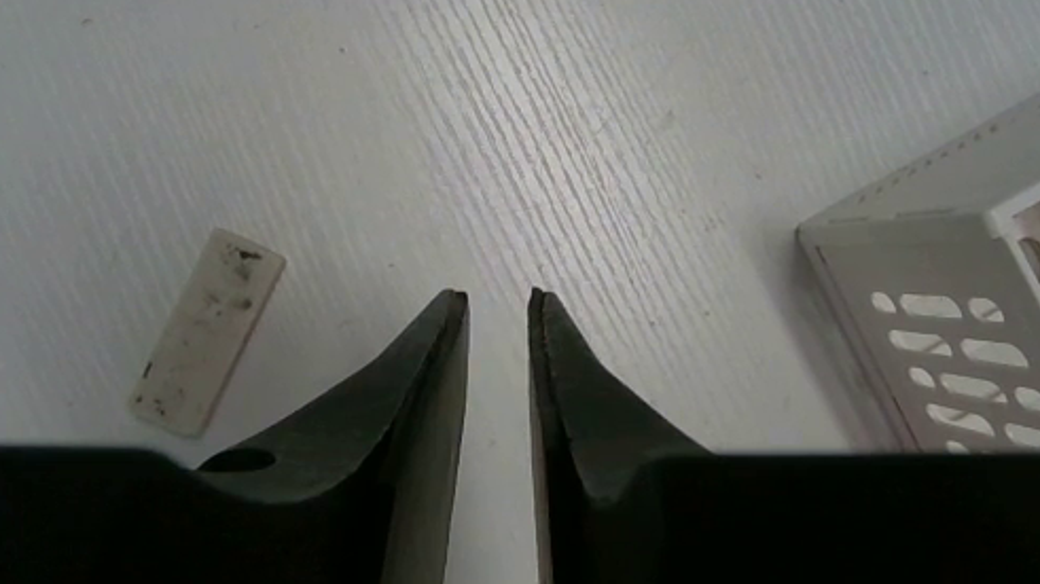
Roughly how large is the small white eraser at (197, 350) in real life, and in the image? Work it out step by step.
Actual size ≈ 5.7 cm
Opposite edges: (160, 426), (252, 242)
Apparent size = √((252 − 160)² + (426 − 242)²) = 206 px
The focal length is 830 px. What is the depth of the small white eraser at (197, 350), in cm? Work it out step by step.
Distance from the camera = focal length × actual size ÷ apparent size = 830 × 5.7 ÷ 206 = 23.0 cm
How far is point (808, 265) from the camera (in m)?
0.26
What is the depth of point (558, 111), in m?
0.25
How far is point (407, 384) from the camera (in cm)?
10.1
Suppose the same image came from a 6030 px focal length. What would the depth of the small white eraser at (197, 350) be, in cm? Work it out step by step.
Distance from the camera = focal length × actual size ÷ apparent size = 6030 × 5.7 ÷ 206 = 166.8 cm
